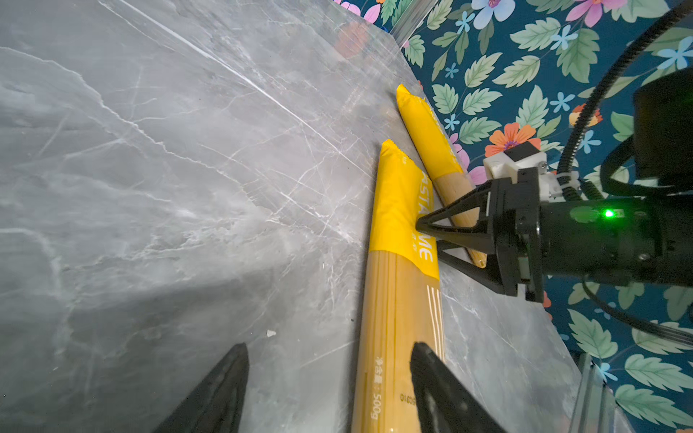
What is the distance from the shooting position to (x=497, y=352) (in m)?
0.280

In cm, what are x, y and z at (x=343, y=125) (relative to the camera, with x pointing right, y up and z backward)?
(1.4, 10.8, -30.0)

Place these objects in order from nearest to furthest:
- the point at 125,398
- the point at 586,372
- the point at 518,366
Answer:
the point at 125,398, the point at 518,366, the point at 586,372

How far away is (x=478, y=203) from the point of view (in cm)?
22.3

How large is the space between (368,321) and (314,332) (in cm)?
4.1

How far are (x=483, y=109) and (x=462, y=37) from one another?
0.156 meters

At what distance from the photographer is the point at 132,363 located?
11.7 cm

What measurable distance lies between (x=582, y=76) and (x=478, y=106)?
15.3cm

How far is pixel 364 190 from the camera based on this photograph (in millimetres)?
269

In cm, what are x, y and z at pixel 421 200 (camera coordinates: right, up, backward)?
(10.3, 1.9, -28.1)

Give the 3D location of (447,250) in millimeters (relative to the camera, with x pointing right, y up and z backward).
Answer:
(137, -36, -289)

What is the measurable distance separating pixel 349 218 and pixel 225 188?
0.114m

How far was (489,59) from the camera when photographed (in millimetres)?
482

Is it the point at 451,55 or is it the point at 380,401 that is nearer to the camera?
the point at 380,401

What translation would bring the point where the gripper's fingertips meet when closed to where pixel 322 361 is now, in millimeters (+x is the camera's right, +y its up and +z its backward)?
(-6, -41, -73)

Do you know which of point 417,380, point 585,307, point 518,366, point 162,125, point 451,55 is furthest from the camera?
point 451,55

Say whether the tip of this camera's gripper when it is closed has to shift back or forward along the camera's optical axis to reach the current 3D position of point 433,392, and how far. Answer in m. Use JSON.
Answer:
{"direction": "back", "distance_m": 0.019}

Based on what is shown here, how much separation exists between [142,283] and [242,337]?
0.202 feet

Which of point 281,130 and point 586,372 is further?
point 586,372

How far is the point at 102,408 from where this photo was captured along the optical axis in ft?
0.348

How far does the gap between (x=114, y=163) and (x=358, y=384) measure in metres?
0.203

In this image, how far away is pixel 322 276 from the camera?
19.5 cm

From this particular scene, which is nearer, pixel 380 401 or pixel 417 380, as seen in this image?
pixel 417 380

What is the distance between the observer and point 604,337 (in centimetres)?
40.0

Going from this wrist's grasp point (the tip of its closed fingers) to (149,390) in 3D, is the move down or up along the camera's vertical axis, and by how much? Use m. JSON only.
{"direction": "down", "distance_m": 0.026}

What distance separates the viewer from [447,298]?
0.271 m

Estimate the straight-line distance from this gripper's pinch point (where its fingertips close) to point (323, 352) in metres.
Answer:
0.084
